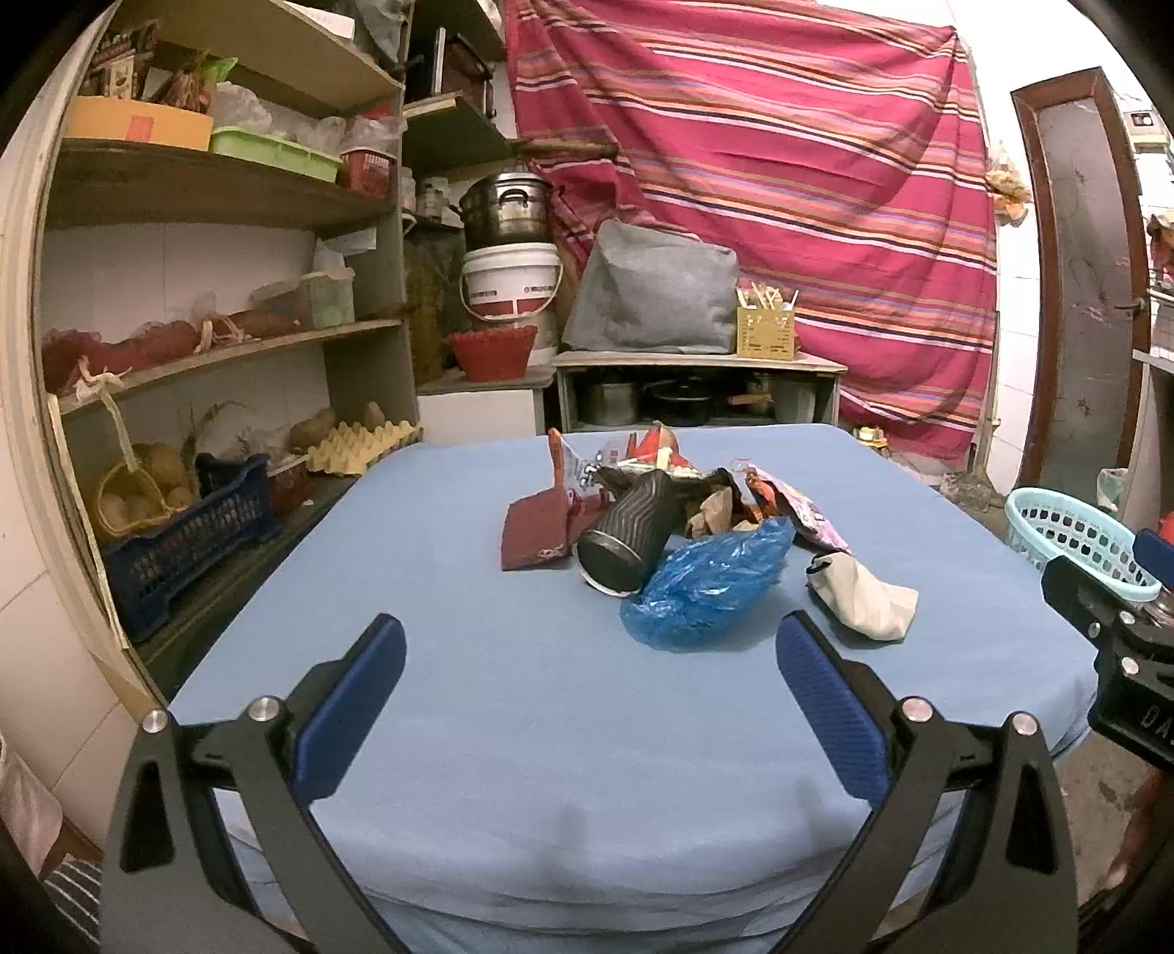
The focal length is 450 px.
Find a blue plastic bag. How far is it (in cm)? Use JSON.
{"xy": [711, 581], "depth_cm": 24.8}
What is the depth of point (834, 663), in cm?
8.0
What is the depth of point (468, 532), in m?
0.419
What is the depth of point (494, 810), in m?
0.165
